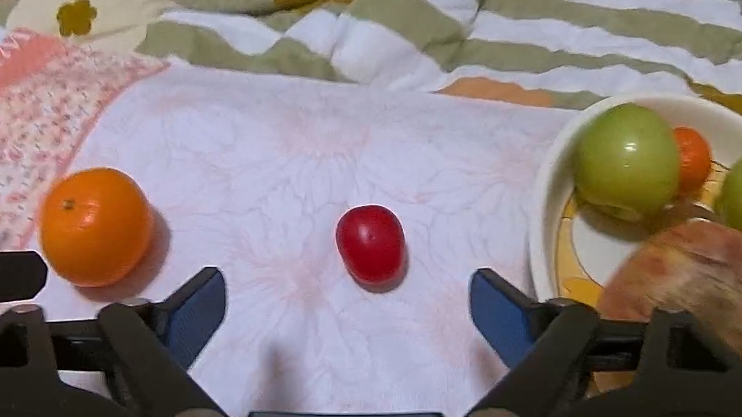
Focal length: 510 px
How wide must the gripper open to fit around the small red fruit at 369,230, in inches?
1.1 inches
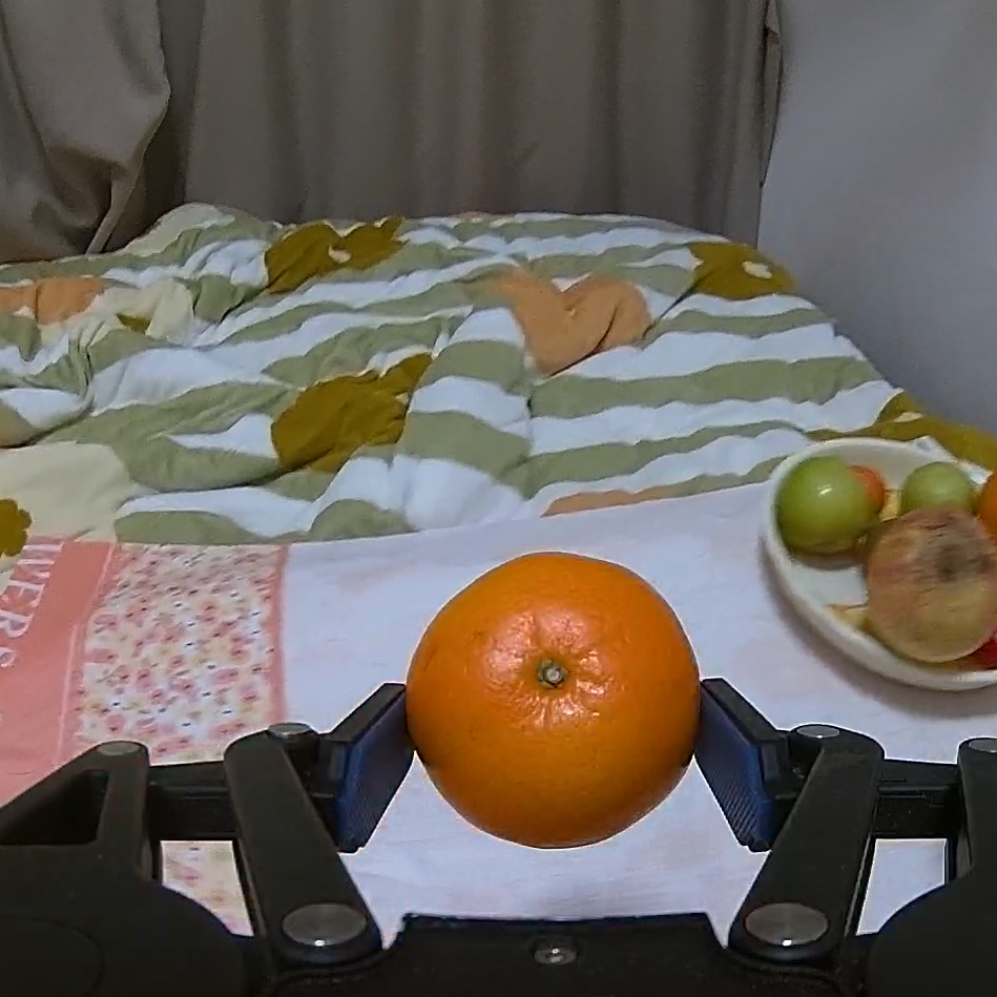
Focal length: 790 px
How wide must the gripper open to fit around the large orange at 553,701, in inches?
2.1 inches
